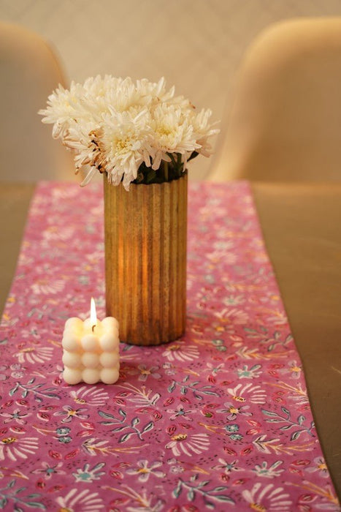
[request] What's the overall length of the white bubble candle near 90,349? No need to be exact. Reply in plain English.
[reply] Roughly 9 centimetres.
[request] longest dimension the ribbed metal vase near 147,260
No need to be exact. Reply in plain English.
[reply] That's around 18 centimetres.
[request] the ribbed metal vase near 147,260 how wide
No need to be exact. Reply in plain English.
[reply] Looks like 9 centimetres.
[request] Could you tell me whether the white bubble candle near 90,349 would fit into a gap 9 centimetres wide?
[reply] yes
